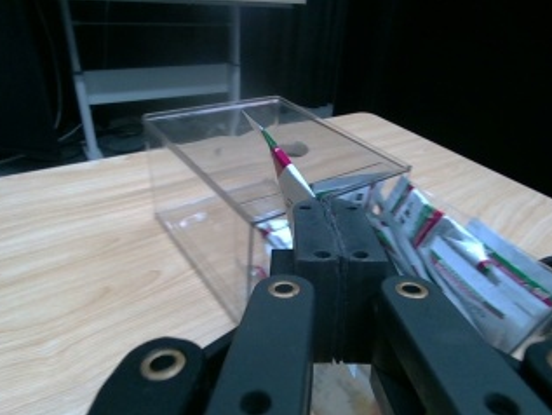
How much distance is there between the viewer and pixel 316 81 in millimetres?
2315

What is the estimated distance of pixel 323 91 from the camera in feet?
7.794

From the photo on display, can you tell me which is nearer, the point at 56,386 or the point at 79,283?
the point at 56,386

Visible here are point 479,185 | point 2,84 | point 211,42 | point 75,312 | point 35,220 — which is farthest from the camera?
point 211,42

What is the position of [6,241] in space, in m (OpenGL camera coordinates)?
(-0.251, -0.032, -0.357)

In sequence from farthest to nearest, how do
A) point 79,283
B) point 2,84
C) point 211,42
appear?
point 211,42
point 2,84
point 79,283

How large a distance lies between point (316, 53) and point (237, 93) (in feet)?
1.987

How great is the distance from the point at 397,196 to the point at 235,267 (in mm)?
141

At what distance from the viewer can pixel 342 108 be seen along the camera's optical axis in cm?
153.9

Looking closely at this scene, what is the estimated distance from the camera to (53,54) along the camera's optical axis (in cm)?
158.7

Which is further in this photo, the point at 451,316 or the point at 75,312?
the point at 75,312

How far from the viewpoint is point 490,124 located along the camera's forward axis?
0.969 metres

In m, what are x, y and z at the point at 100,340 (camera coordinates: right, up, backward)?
(-0.128, -0.097, -0.279)

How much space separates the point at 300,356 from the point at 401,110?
1316 millimetres

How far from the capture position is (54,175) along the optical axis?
456 mm

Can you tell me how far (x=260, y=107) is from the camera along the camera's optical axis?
0.404 metres

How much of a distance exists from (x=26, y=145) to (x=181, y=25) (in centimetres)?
85.8

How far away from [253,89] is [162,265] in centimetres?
193.6

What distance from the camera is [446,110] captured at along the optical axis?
1.089 m

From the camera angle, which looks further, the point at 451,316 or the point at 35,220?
the point at 35,220

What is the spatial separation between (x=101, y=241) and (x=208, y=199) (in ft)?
0.518

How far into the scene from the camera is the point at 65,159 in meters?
1.689

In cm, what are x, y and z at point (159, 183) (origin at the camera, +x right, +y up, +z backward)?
(-11.0, 2.2, -36.0)
